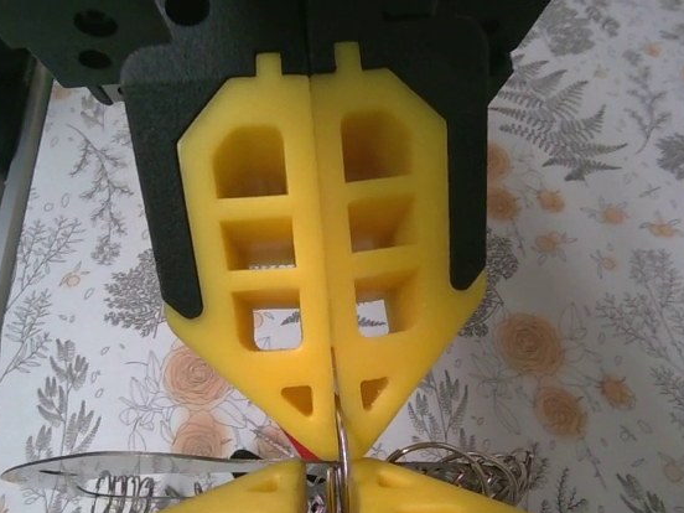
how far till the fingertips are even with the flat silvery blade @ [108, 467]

4.5 inches

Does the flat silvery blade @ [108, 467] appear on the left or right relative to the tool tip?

Left

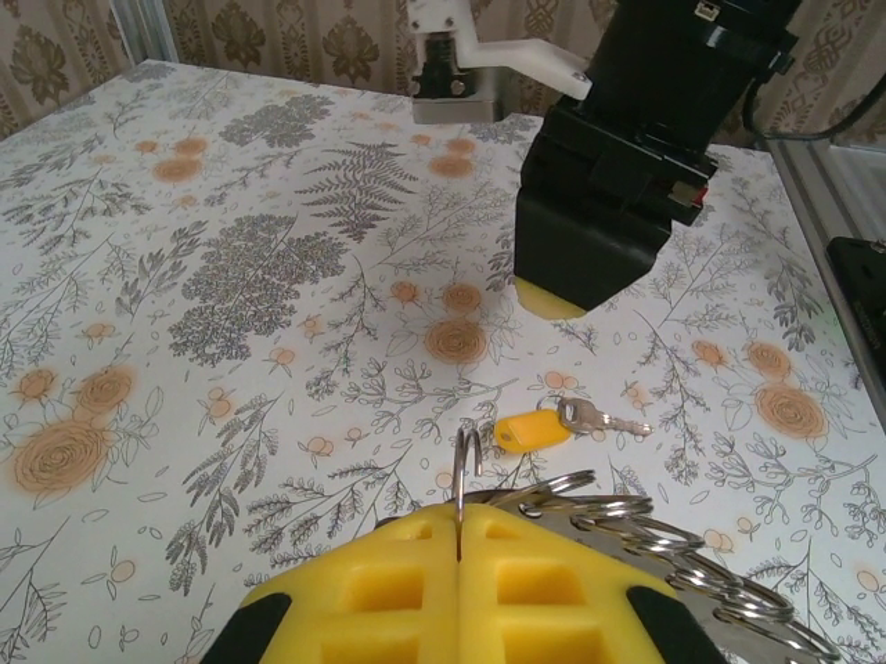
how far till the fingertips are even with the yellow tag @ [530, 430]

6.4 inches

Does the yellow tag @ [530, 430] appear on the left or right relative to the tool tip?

Right

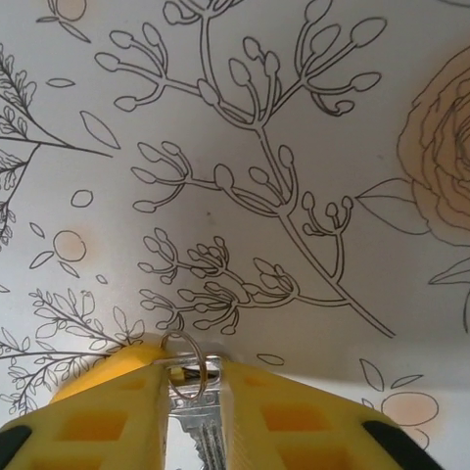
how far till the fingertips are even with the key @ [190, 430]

0.3 inches

